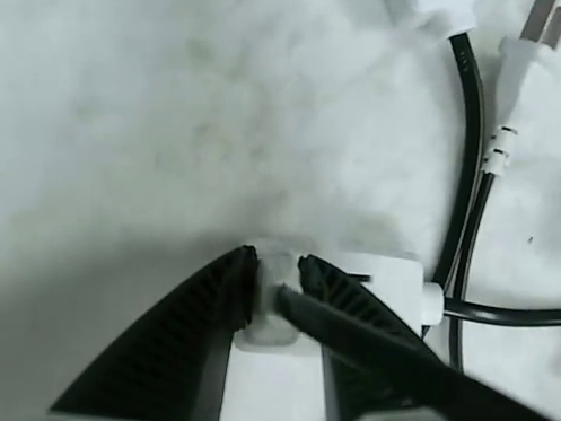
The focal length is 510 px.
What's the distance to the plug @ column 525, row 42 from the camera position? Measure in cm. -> Close to 14 cm.
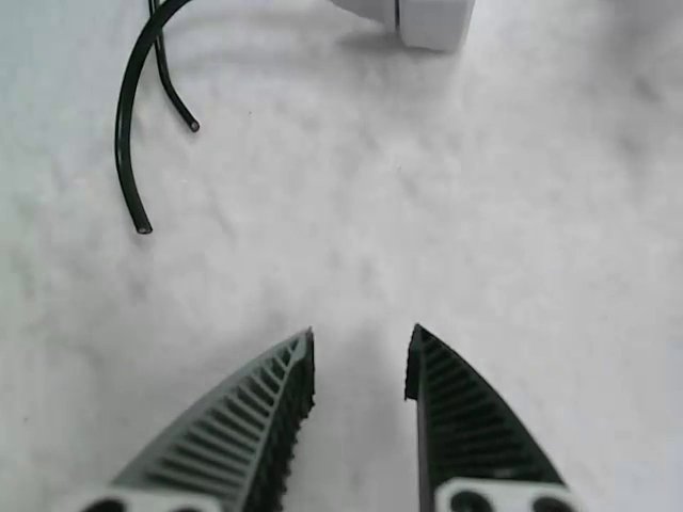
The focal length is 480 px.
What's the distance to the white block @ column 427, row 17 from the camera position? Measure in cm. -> Close to 15 cm.
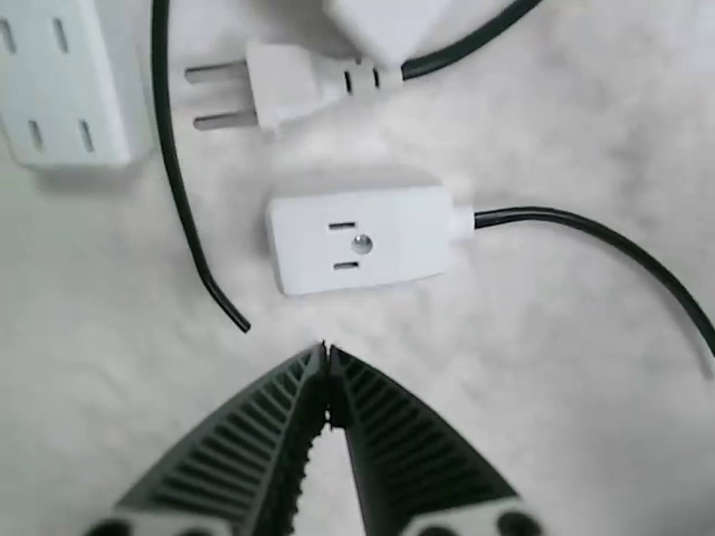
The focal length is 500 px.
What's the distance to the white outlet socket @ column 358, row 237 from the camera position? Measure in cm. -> Close to 13 cm.
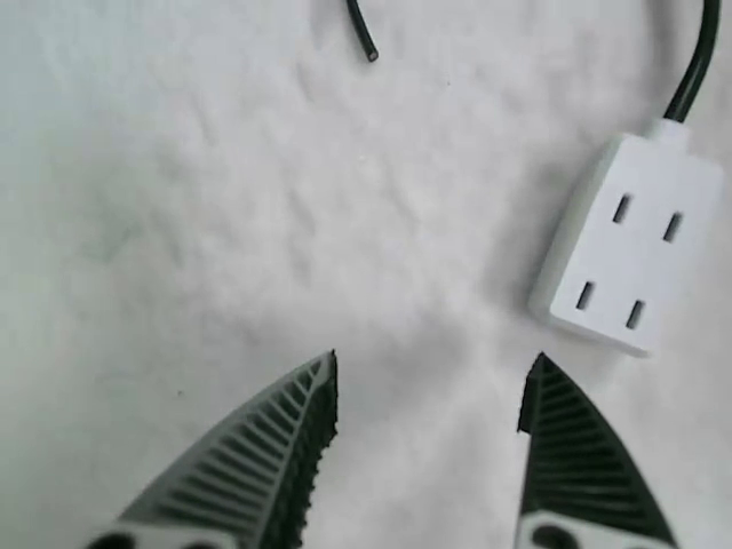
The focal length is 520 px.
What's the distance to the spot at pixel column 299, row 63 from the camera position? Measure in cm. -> Close to 16 cm.
